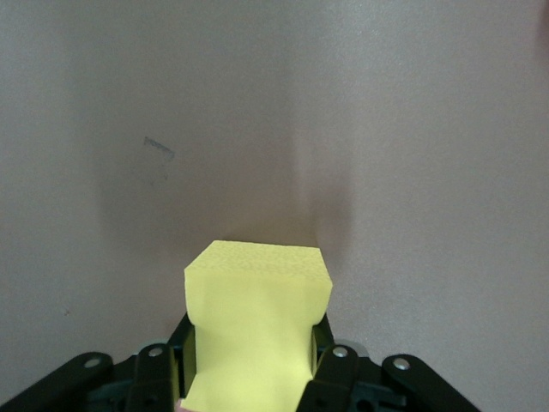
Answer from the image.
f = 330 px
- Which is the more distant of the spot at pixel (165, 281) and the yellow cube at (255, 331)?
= spot at pixel (165, 281)
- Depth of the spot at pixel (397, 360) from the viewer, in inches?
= 4.3
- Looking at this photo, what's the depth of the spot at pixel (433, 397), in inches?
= 3.6
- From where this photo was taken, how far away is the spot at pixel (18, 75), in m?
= 0.194
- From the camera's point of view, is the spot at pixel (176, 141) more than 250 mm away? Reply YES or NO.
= NO
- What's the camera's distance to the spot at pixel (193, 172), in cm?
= 19.0
